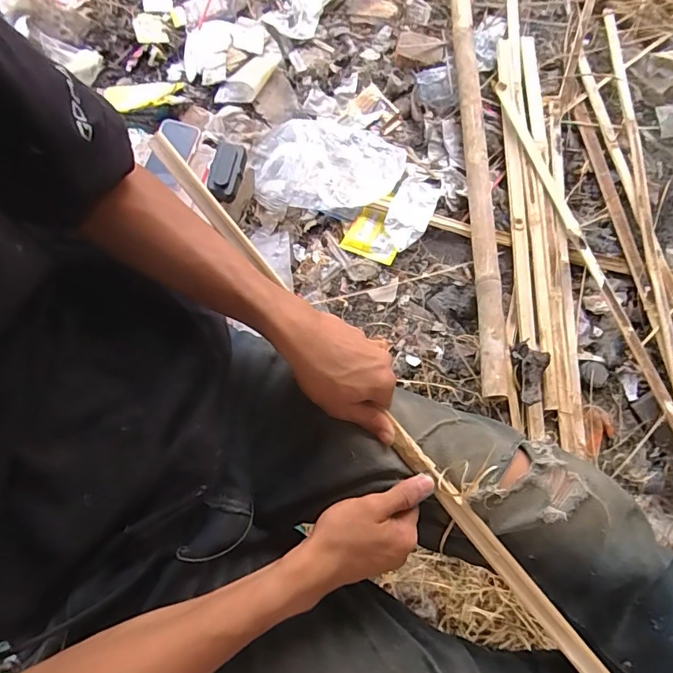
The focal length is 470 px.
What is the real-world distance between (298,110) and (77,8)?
1.661ft

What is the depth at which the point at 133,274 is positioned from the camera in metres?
0.44

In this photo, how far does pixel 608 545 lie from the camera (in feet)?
1.33

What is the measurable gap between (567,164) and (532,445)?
0.70 m

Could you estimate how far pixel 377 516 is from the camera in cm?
39.1

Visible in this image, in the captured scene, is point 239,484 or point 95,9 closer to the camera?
point 239,484

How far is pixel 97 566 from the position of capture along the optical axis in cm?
38.5

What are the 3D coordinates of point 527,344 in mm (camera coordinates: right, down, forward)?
(317, 14, 767)

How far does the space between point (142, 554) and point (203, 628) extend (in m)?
0.09

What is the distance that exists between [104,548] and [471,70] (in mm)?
975

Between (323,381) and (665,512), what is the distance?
66.6 centimetres

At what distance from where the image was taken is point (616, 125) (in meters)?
0.92

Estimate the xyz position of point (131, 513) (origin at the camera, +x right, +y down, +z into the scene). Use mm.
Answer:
(-168, 147, 393)

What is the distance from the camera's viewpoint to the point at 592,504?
15.85 inches

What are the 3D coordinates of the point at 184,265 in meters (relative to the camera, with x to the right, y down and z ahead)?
(-0.125, -0.058, 0.409)

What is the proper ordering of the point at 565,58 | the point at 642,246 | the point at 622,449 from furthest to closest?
the point at 565,58
the point at 642,246
the point at 622,449

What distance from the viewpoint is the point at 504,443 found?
445 millimetres

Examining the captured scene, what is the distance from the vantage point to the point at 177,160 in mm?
507

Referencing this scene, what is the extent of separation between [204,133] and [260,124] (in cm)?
10.5

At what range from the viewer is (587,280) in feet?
2.73

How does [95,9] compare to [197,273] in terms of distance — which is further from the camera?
[95,9]

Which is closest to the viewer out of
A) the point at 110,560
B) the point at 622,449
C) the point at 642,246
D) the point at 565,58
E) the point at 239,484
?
the point at 110,560

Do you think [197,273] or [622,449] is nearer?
[197,273]
